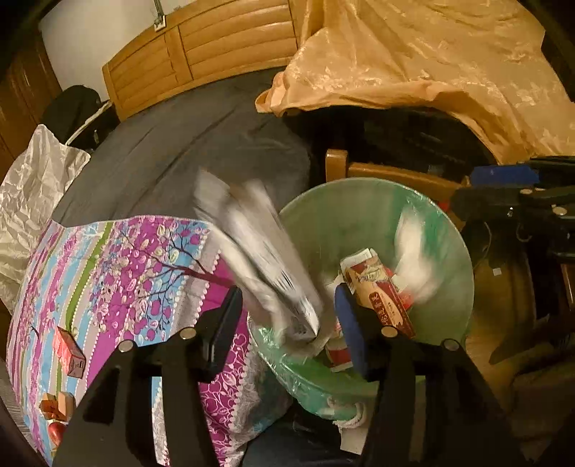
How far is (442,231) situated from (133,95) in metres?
1.76

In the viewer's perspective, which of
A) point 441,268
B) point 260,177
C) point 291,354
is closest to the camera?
point 291,354

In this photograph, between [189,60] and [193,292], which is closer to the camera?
[193,292]

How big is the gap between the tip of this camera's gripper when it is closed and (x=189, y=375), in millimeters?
83

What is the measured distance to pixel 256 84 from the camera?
72.6 centimetres

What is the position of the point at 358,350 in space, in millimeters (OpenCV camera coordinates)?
(27, 45, 76)

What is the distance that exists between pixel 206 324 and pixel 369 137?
604mm

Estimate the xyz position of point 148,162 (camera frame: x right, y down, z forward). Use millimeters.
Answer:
(-436, -231, 553)

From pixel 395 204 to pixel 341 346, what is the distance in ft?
0.66

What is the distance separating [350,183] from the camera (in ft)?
0.89

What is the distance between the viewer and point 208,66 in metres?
0.84

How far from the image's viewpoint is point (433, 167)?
42.9 centimetres

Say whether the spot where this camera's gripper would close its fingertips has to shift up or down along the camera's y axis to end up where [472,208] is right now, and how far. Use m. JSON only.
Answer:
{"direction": "up", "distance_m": 0.050}

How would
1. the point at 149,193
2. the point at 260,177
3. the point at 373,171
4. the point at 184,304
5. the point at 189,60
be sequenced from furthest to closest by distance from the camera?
1. the point at 189,60
2. the point at 149,193
3. the point at 260,177
4. the point at 373,171
5. the point at 184,304

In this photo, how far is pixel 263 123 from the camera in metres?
0.50

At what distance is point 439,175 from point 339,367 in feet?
1.65

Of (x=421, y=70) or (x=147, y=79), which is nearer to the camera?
(x=421, y=70)

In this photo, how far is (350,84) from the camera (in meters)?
0.34

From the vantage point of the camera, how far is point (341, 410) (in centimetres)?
15.0

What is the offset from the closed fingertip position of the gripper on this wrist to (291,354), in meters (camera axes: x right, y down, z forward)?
(0.002, 0.065, 0.038)

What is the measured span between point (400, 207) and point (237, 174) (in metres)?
0.30

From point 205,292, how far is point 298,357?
6.42 inches

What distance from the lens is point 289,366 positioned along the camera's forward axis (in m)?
0.16

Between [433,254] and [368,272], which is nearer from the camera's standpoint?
[433,254]

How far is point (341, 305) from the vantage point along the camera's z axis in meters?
0.11

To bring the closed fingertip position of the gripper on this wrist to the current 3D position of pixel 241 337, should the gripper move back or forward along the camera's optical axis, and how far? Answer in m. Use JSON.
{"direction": "forward", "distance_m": 0.108}

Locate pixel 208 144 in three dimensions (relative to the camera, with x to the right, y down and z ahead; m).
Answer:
(-0.211, -0.242, 0.508)
